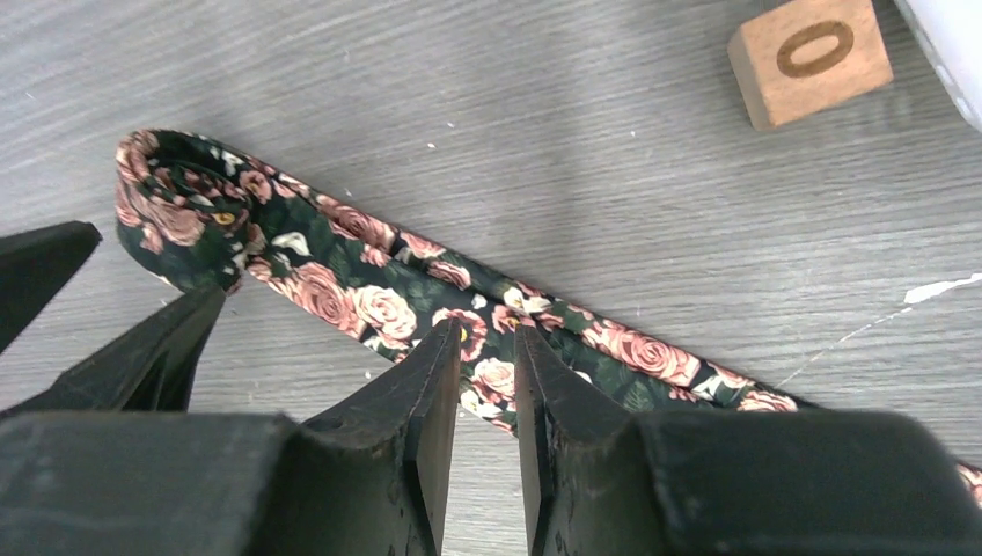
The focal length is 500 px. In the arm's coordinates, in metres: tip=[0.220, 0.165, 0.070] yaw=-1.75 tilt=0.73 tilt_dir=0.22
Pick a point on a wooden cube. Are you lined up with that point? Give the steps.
Wooden cube: pixel (810, 60)
Where the gripper would land if it went straight down: (533, 291)
Gap right in the image ≈ 0.082 m
Gap up in the image ≈ 0.078 m
Image right, in the arm's axes = (cos(yaw), sin(yaw)) = (cos(-1.75), sin(-1.75)) = (-0.178, -0.984)
Image up, in the arm's axes = (-sin(yaw), cos(yaw)) = (0.984, -0.178)
Move = gap right × image right + gap up × image up = 0.082 × (-0.178, -0.984) + 0.078 × (0.984, -0.178) = (0.062, -0.095) m
Target = tip + move = (0.220, 0.165) + (0.062, -0.095) = (0.282, 0.070) m
Distance to move = √(0.062² + (-0.095)²) = 0.113 m
Lined up (within 0.02 m)? 0.113 ≥ 0.02, so no
